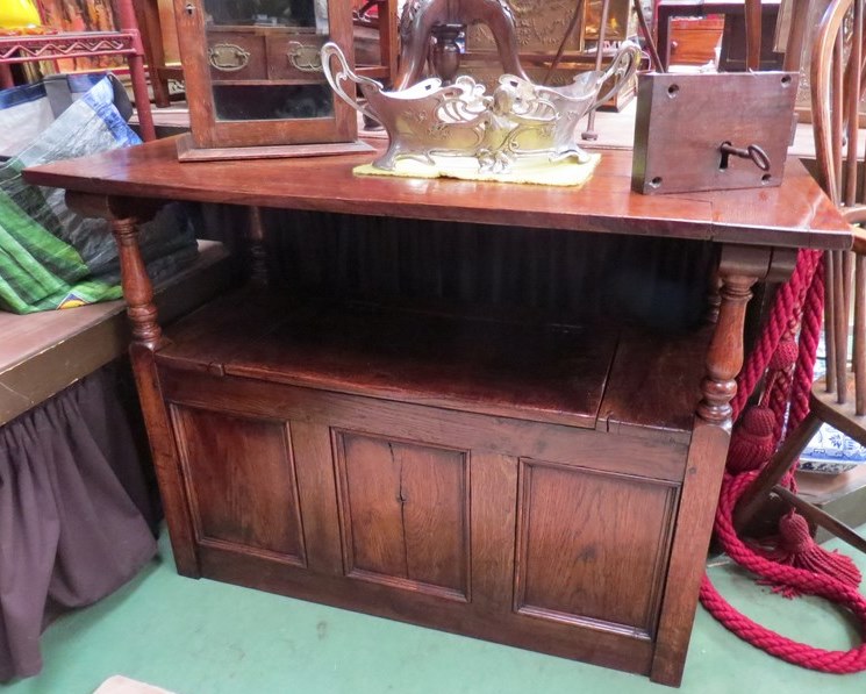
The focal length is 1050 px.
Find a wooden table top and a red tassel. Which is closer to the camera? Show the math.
Wooden table top: at (466, 202), depth ≈ 126.7 cm
Red tassel: at (808, 556), depth ≈ 169.2 cm
Comparison: 126.7 < 169.2
Closer to the camera: wooden table top
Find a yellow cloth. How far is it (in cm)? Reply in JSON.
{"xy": [471, 170], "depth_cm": 139.0}
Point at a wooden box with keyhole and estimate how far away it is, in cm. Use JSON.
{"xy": [711, 130], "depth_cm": 126.4}
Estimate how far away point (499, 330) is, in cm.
161.8
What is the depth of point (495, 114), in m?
1.354
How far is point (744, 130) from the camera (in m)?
1.270
